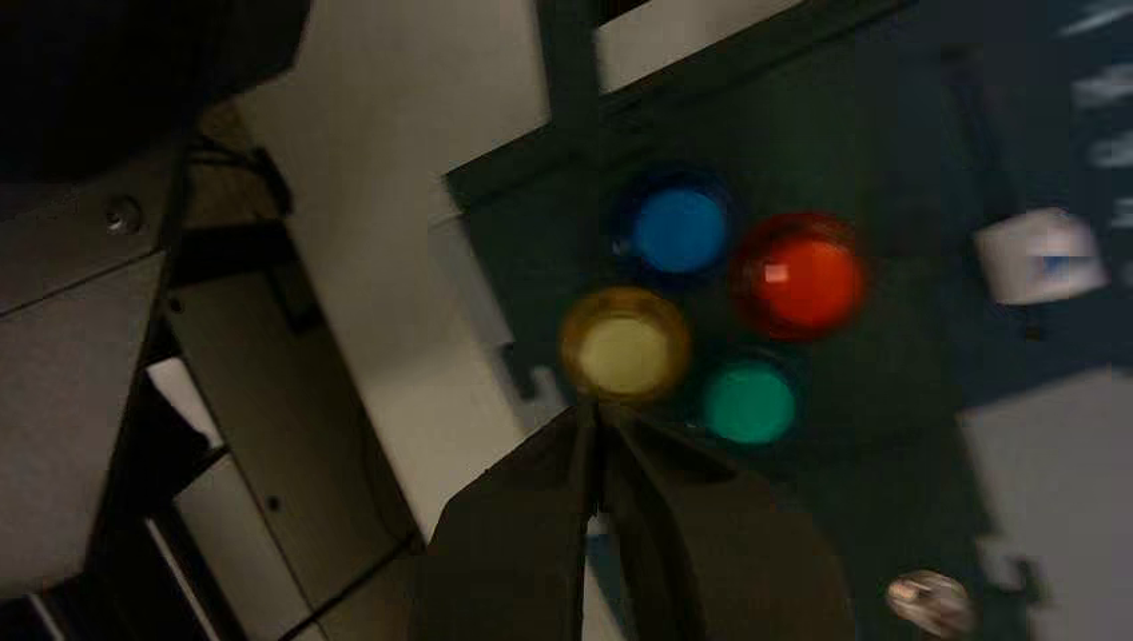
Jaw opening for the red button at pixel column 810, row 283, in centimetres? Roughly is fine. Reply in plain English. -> Measured across, the red button at pixel column 810, row 283 comes to 3 centimetres.
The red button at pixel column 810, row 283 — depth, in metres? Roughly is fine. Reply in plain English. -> Relative to the camera, the red button at pixel column 810, row 283 sits at a depth of 0.13 metres.
